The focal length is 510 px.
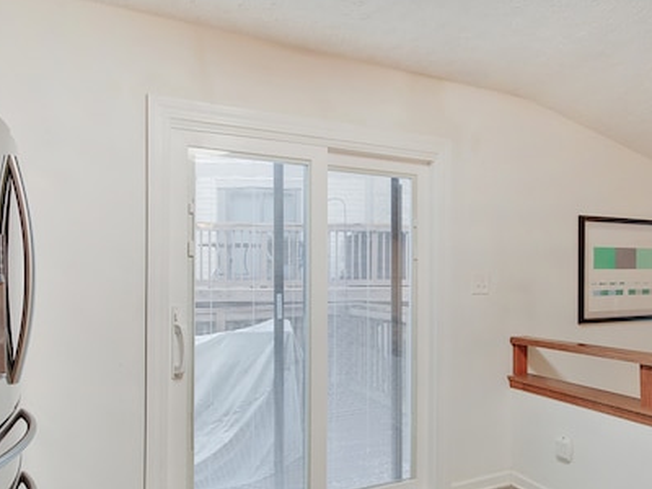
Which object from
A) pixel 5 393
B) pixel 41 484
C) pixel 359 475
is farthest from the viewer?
pixel 359 475

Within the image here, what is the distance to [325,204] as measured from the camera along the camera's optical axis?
248cm

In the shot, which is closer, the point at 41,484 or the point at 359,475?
the point at 41,484

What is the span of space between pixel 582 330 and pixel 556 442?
31.9 inches

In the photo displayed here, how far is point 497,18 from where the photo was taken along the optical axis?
205cm

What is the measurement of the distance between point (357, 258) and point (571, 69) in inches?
55.1

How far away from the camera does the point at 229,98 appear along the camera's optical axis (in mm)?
2321

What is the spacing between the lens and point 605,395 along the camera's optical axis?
230 cm

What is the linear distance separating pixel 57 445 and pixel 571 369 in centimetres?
264

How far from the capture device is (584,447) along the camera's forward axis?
2286mm

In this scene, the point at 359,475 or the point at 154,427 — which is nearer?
the point at 154,427

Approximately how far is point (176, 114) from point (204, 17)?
1.33 feet

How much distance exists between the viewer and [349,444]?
2.51 meters

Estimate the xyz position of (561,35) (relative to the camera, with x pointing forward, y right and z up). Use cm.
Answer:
(212, 101, 89)

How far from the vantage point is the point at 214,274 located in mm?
2325

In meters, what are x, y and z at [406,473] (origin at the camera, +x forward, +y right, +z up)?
(2.59, 0.43, -1.22)

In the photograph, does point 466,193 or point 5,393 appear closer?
point 5,393

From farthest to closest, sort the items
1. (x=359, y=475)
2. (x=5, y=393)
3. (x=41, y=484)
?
(x=359, y=475) > (x=41, y=484) > (x=5, y=393)

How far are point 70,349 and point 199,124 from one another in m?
1.03

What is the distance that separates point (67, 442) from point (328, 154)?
5.31ft

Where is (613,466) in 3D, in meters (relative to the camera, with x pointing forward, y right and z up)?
(2.13, 1.33, -1.03)

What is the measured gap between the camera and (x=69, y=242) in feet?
6.82

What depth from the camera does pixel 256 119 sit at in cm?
235
